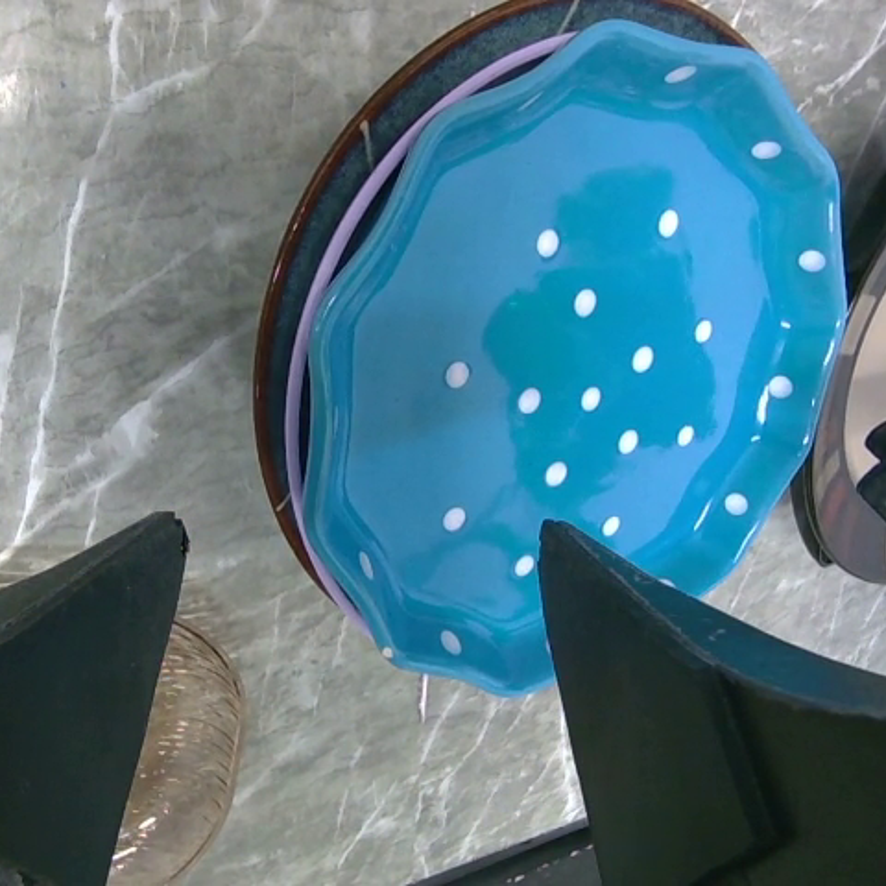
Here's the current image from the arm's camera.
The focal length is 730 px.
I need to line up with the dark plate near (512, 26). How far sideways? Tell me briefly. That's 3.4 cm right.
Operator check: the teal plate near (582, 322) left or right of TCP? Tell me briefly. Hmm, right.
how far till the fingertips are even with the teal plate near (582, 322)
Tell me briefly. Something like 8.5 cm.
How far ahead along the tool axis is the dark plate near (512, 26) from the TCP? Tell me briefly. Something like 10.9 cm.
